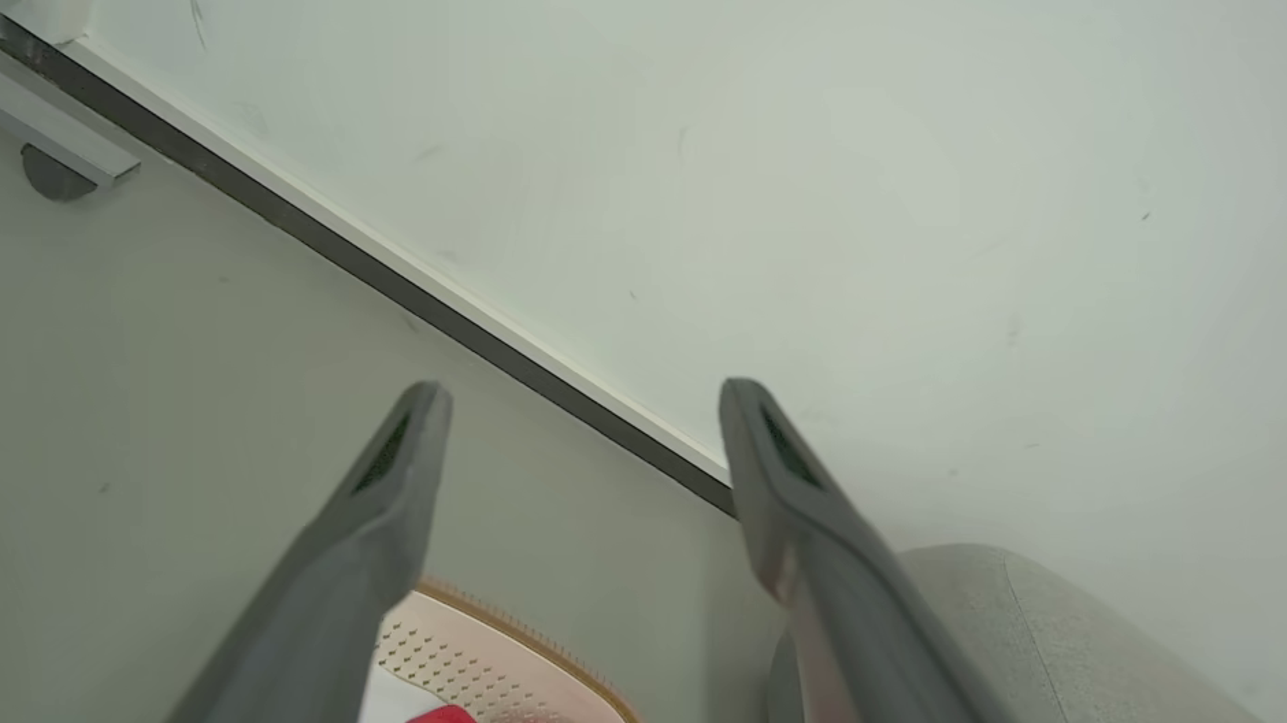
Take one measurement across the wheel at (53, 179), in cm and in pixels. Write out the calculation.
Actual size ≈ 6.3 cm
Edges: (22, 161), (80, 196)
Apparent size = √((80 - 22)² + (196 - 161)²) = 68 px
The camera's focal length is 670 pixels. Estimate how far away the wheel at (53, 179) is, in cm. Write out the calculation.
Distance from the camera = focal length · actual size / apparent size = 670 · 6.3 / 68 = 62.1 cm
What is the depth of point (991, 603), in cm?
57.3
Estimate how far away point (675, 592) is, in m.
0.80
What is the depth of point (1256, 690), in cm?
101.2
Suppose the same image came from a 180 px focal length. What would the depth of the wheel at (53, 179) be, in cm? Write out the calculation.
Distance from the camera = focal length · actual size / apparent size = 180 · 6.3 / 68 = 16.7 cm
